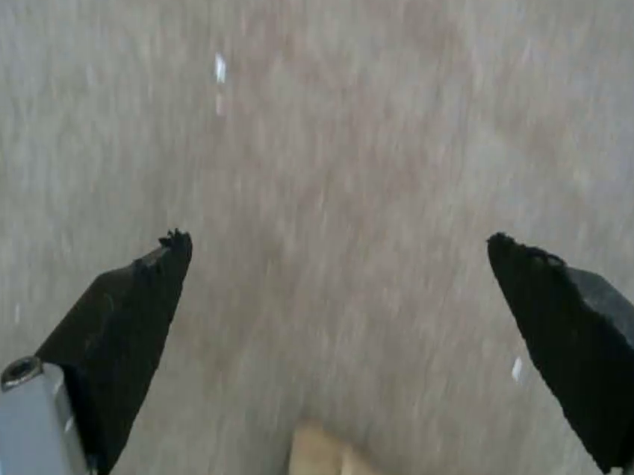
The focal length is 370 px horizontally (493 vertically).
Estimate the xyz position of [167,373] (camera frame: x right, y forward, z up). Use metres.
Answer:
(-0.088, 0.211, -0.060)

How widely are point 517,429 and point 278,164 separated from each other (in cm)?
22.5

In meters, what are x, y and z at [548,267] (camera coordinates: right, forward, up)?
(0.061, 0.097, -0.006)

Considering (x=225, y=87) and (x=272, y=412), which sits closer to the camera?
(x=272, y=412)

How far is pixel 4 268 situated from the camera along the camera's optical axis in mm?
200

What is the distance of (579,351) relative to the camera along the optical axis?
8.6cm

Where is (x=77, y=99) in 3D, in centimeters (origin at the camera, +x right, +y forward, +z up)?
(-15.7, 23.5, 6.8)

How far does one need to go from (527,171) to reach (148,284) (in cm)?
33.1

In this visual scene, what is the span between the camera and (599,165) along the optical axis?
351 millimetres

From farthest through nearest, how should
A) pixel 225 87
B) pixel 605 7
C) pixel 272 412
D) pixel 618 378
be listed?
1. pixel 605 7
2. pixel 225 87
3. pixel 272 412
4. pixel 618 378

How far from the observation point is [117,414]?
0.258ft

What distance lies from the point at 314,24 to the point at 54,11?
0.19 m

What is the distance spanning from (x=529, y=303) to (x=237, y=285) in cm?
17.2

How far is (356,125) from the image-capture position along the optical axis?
28.8cm

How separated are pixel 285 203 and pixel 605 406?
0.662 ft

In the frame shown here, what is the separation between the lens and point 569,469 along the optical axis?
26.4cm

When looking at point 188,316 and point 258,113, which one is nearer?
point 188,316

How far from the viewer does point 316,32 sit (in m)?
0.30

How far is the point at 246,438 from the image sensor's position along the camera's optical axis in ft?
0.70

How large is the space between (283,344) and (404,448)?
95 millimetres

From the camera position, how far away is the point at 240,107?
0.27m

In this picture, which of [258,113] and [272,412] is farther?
[258,113]

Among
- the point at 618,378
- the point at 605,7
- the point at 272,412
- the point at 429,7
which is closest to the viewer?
the point at 618,378
